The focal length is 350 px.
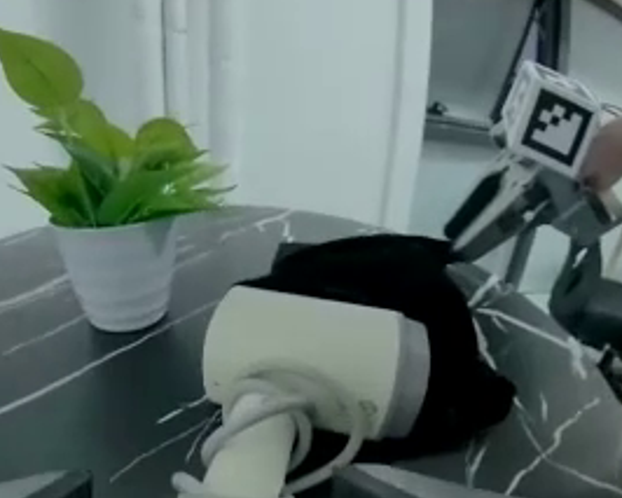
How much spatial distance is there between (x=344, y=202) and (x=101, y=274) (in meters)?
1.050

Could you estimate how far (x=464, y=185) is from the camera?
1778mm

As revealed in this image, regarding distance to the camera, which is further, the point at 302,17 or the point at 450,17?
the point at 450,17

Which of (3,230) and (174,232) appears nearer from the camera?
(174,232)

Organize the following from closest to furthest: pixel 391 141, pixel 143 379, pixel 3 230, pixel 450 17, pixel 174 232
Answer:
1. pixel 143 379
2. pixel 174 232
3. pixel 3 230
4. pixel 391 141
5. pixel 450 17

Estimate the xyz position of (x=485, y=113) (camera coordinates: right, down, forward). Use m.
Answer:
(0.912, -0.700, 1.818)

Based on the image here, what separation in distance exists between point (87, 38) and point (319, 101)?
27.07 inches

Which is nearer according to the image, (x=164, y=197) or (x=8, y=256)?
(x=164, y=197)

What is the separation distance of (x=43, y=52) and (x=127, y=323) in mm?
212

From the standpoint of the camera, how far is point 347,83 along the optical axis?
108.8 centimetres

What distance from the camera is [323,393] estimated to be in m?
0.169

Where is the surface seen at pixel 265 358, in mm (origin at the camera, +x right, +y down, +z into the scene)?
(-22, 56, 173)

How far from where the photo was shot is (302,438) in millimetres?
159

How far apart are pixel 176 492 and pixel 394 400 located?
120mm

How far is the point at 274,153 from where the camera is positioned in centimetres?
108.1

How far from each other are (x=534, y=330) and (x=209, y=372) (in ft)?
1.109

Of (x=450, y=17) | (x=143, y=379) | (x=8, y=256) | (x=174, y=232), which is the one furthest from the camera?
(x=450, y=17)

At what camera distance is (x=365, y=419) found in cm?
17.0

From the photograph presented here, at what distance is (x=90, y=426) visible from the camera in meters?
0.168

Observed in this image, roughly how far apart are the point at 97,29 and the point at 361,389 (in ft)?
3.560

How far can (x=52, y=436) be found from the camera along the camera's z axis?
0.154 meters

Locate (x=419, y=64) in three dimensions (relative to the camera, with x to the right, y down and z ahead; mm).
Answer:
(367, -593, 1132)

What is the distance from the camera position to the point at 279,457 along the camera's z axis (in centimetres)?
13.5
